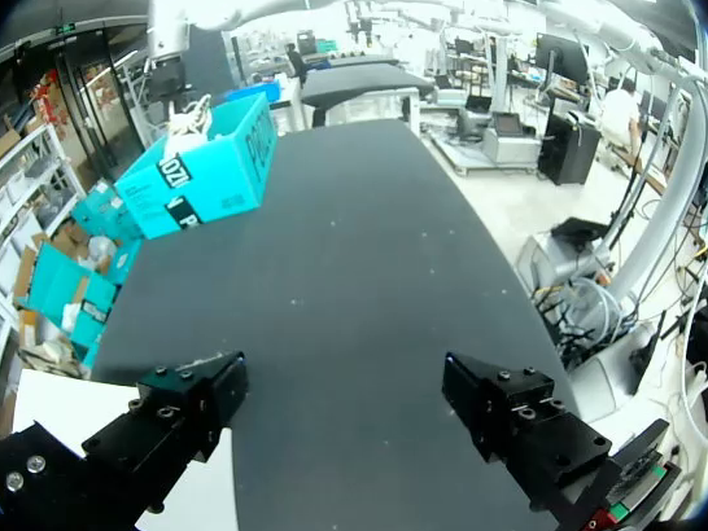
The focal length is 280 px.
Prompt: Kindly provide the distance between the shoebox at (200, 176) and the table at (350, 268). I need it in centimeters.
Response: 31.6cm.

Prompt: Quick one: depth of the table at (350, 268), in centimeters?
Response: 37.1cm.

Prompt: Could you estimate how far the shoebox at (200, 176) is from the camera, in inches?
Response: 16.3in.

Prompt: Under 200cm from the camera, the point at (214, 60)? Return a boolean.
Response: True

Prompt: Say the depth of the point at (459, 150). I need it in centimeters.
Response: 191.8cm.

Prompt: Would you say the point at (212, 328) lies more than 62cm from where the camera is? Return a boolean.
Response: False

